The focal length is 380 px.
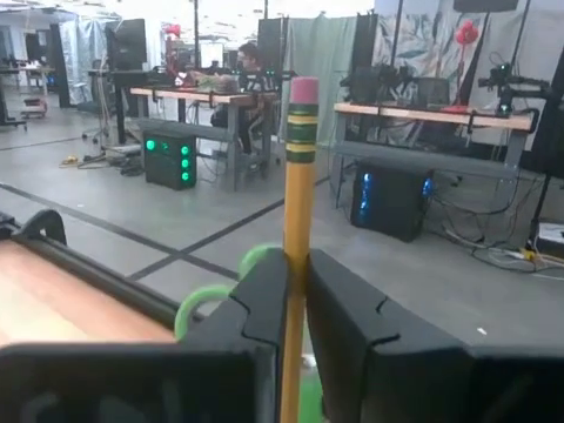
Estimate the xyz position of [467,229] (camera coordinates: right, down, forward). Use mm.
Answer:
(1314, 129, 2811)

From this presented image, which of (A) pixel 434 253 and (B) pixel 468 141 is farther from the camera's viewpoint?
(B) pixel 468 141

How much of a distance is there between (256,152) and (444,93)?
5.470 ft

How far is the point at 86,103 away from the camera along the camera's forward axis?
4.81 metres

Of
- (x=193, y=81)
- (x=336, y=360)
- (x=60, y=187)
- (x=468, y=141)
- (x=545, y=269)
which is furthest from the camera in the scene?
(x=193, y=81)

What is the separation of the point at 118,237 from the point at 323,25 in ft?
11.15

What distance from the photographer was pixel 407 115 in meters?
2.61

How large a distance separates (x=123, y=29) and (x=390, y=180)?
2850 mm

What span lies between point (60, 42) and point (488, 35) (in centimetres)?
478.1

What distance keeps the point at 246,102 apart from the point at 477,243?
79.20 inches

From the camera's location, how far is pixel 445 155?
274.0 cm

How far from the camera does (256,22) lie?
385.5cm

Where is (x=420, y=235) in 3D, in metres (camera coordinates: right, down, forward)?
(0.953, 0.166, 2.721)

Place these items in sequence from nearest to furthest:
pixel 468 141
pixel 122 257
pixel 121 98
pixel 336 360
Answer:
pixel 336 360, pixel 122 257, pixel 468 141, pixel 121 98

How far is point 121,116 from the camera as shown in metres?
3.84

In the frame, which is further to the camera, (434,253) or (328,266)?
(434,253)

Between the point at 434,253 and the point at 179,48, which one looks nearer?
the point at 434,253

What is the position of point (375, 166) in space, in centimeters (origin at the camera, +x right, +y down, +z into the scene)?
(61.3, -30.0, 257.3)

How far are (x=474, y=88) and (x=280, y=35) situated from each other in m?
1.85

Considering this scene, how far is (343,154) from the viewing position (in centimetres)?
280.0

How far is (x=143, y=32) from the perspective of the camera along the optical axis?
359.8 centimetres

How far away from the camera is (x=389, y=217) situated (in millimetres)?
2616

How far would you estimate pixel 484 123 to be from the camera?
2420mm
